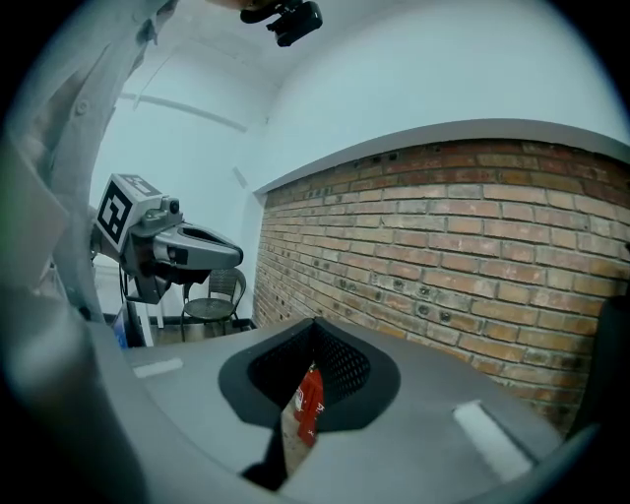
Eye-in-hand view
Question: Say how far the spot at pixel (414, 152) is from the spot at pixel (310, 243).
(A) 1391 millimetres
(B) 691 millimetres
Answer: B

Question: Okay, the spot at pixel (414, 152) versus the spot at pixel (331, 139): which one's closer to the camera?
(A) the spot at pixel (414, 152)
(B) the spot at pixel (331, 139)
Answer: A

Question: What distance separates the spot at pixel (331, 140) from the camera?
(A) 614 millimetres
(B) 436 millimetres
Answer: A

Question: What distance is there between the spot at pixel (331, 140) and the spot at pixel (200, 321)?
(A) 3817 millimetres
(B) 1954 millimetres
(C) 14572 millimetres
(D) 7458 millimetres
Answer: B

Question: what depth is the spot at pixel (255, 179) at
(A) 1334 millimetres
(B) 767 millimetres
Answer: A

